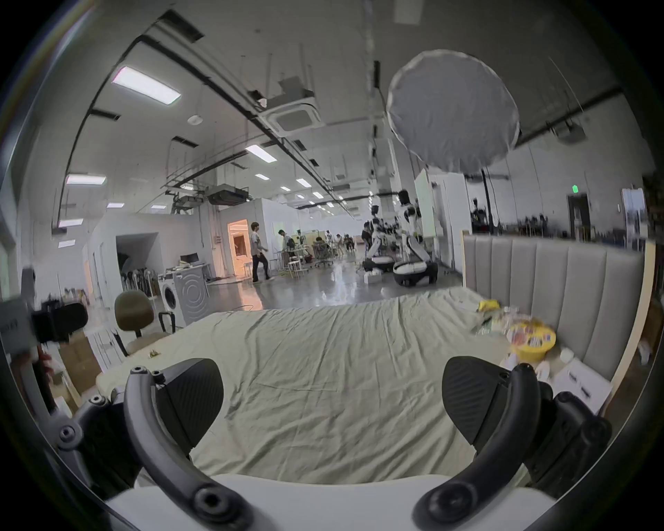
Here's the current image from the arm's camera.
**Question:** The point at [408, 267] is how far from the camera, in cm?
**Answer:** 291.4 cm

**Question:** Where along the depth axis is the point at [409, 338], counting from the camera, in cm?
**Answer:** 70.8 cm

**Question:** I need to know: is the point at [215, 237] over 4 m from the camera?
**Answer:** yes

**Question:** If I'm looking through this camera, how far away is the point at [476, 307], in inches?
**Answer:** 30.8 in

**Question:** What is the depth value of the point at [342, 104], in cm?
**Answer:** 467.3 cm

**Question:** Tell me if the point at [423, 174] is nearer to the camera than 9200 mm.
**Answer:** yes

